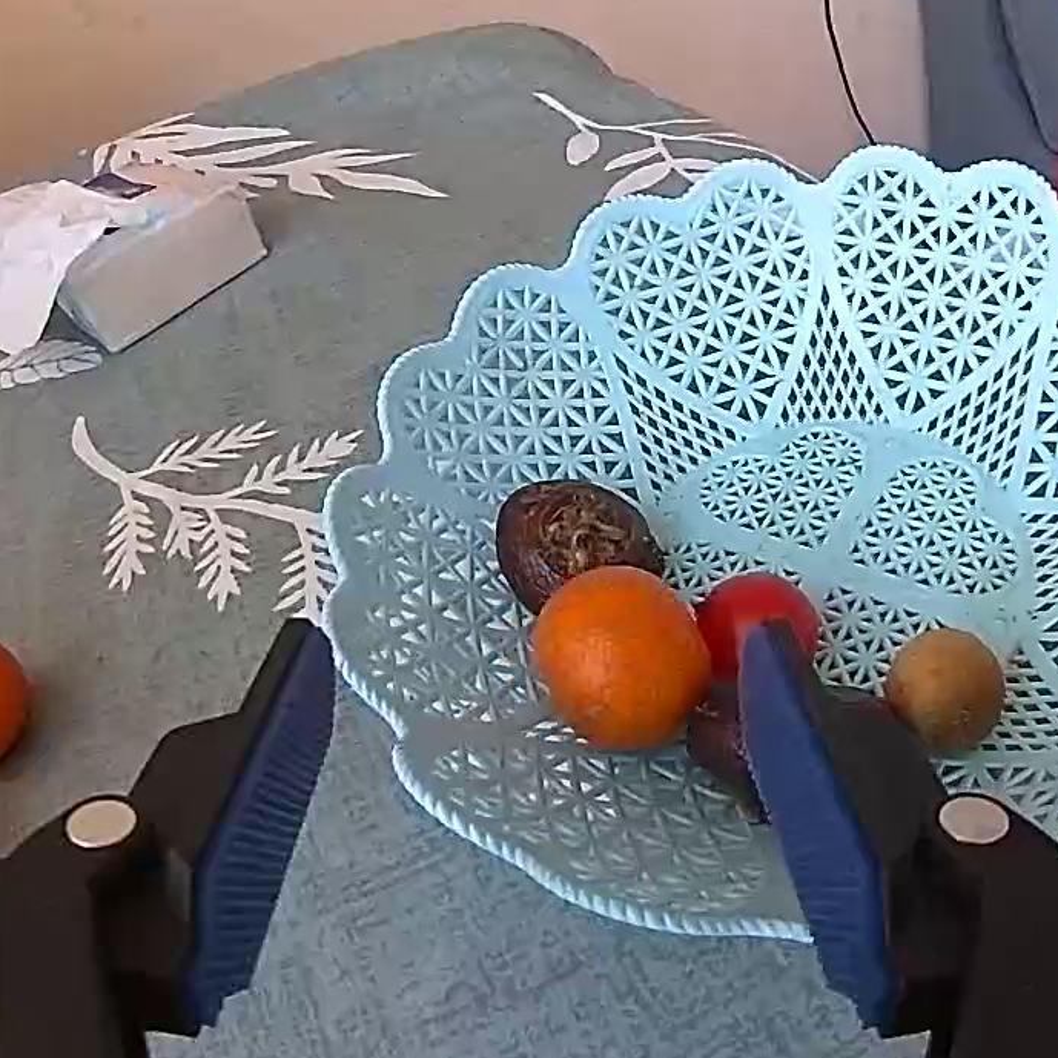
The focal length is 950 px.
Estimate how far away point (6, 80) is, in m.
0.983
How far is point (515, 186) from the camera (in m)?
0.436
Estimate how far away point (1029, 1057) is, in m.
0.047
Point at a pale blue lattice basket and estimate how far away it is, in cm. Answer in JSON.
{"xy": [892, 386], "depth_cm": 25.5}
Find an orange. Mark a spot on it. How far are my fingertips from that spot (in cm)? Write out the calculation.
Where the fingertips would meet: pixel (535, 665), depth ≈ 12.9 cm
Orange: pixel (619, 648), depth ≈ 17.7 cm
Ahead = object depth - fingertip depth = 17.7 - 12.9 = 4.8 cm
Right of the fingertips ≈ 1.7 cm
Down from the fingertips ≈ 1.0 cm
Total distance = √(ahead² + right² + down²) = √(4.8² + 1.7² + 1.0²) = 5.2 cm
